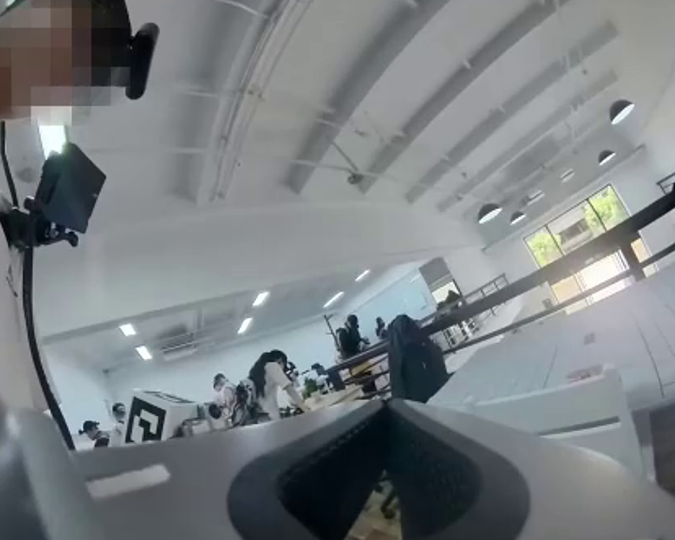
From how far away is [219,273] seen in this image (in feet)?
9.221

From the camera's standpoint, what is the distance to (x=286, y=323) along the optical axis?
19.859ft

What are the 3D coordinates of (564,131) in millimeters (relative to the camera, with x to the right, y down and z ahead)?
(4935, -3285, 3697)

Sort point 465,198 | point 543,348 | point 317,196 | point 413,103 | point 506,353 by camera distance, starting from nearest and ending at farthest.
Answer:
point 543,348 → point 506,353 → point 413,103 → point 317,196 → point 465,198

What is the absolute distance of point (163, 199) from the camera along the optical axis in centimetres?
278.8

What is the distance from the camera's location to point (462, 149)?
4.165 metres

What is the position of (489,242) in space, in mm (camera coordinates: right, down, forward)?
(4009, -784, 5730)

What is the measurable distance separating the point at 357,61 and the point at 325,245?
2464mm

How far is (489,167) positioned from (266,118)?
15.640ft

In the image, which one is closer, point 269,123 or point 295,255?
point 269,123

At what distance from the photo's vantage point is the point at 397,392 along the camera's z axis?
5.049 ft

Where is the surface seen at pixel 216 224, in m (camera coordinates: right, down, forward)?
(-1.526, -0.568, 3.023)

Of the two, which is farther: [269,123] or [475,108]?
[475,108]

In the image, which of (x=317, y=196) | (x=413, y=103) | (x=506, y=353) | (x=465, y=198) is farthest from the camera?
(x=465, y=198)

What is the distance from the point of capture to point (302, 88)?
247.5cm

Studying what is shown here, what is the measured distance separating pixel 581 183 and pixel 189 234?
26.048ft

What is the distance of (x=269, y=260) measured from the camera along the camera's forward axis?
3.202 meters

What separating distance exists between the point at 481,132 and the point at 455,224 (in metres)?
2.662

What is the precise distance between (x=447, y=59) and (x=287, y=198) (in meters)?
3.000

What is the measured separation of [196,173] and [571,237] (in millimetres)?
7504

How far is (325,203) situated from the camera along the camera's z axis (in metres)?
4.128

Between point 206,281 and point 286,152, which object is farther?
point 286,152

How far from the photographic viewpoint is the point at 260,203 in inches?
136.46
